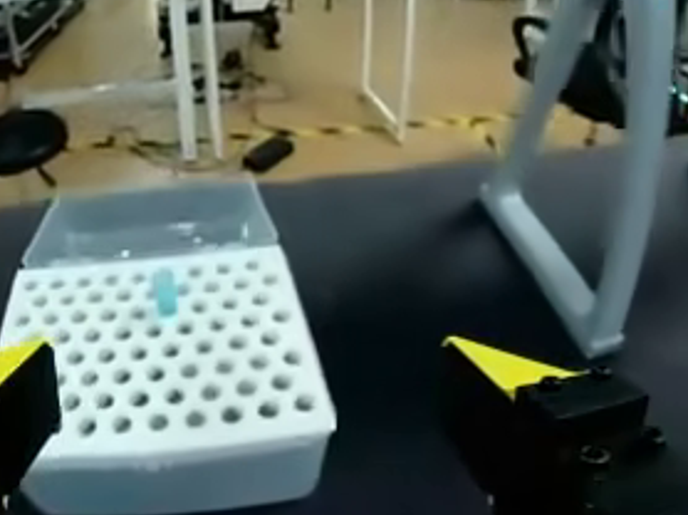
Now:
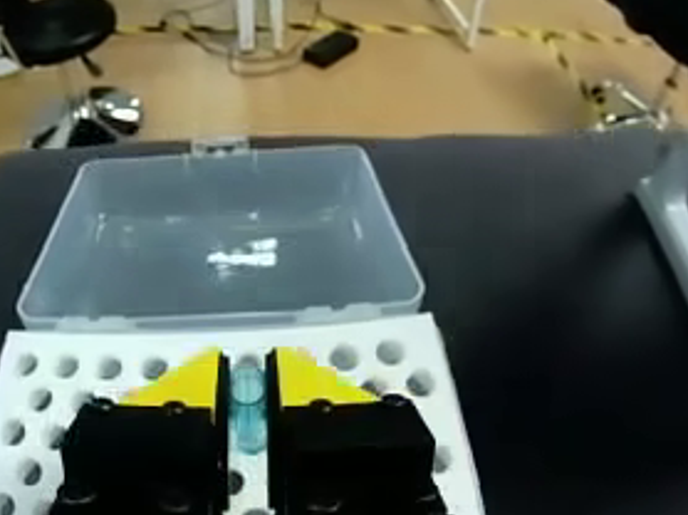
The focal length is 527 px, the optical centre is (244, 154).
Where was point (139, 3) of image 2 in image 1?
[88, 122]
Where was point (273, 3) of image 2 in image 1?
[212, 115]
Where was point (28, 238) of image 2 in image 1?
[19, 257]
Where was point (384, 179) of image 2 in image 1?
[274, 206]
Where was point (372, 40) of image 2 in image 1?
[307, 144]
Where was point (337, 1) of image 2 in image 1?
[272, 109]
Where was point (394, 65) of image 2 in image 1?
[329, 164]
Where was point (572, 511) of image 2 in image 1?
[431, 404]
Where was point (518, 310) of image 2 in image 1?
[374, 278]
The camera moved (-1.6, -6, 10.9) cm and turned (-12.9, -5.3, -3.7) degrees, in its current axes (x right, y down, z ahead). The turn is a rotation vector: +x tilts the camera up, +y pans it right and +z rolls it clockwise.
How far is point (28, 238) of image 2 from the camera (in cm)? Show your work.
Match in image 1: (19, 257)
Lens distortion: too large to triangulate
Estimated depth ≈ 25.2 cm
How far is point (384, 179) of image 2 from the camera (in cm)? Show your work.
Match in image 1: (274, 206)
Lens distortion: small
With the camera's turn undone = (274, 206) rotated by (12.9, 5.3, 3.7) degrees = (324, 90)
Parallax in y = 90 - 179 = -89 px
Pixels from centre = 90 - 154 = -64 px
Depth = (focal length × move down - pixels from centre × move ahead) / parallax = (527 × (-6) - (-64) × 10.9) / (-89) = (-3162 - (-697.6)) / (-89) = -2464.4 / (-89) = 27.7 cm
